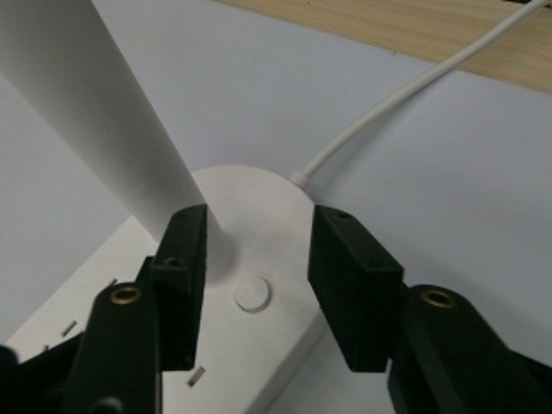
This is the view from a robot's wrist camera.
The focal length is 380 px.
> Moving straight at a fixed speed, which of the small round button located at (252, 294) or the wooden strip would take the camera more seconds to touch?
Options: the small round button | the wooden strip
the wooden strip
> If this photo were printed on thin paper and viewed from the front, which side would the wooden strip be on, right or left?
Options: right | left
right
> If a point cloud filter discards everything nearer than a cutoff distance, which of the small round button located at (252, 294) or the wooden strip could survive while the other is cut?
Options: the small round button | the wooden strip
the wooden strip
> Panning which way, left or right, would be a mistake if you want the wooden strip centred in the shot?
Options: right | left
left
> If detections are sorted by top-left-origin y in descending order, which comes first, the wooden strip or the small round button located at (252, 294)?
Options: the wooden strip | the small round button
the small round button
